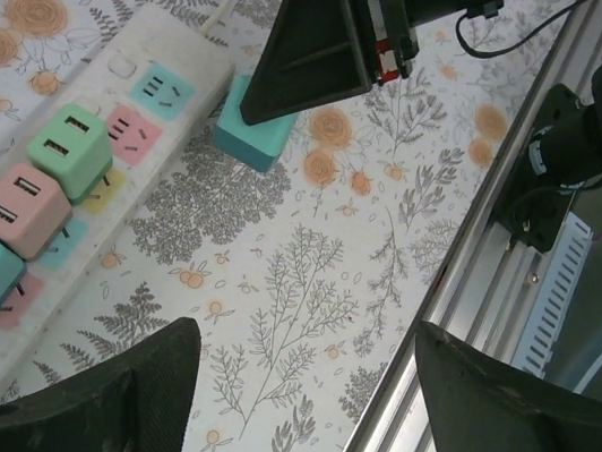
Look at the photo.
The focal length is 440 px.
Bucketing x into two bins where bin 0 is the right half, which does the socket strip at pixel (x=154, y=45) fall in, column 0 or column 1?
Column 1

In top-left-origin pixel coordinates, would checking whether the y of the socket strip is below the y of the teal plug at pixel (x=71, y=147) numerically return true?
Yes

